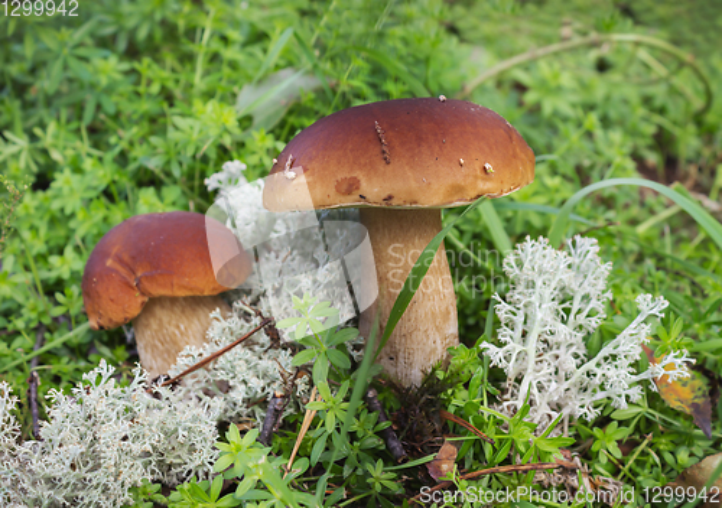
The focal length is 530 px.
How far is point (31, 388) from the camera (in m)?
0.245
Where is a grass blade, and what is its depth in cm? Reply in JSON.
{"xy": [419, 276], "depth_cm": 20.1}
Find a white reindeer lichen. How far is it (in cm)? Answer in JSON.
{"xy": [562, 332], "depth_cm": 23.0}
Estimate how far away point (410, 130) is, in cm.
20.2
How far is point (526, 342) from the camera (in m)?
0.234
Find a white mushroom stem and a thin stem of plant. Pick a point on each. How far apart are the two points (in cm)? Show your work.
White mushroom stem: at (426, 302), depth ≈ 24.5 cm
Thin stem of plant: at (214, 355), depth ≈ 23.6 cm
Offset across the image ≈ 9.9 cm
Depth offset = 24.5 − 23.6 = 0.9 cm
Distance = √(offset across the image² + depth offset²) = √(9.9² + 0.9²) = 9.9 cm
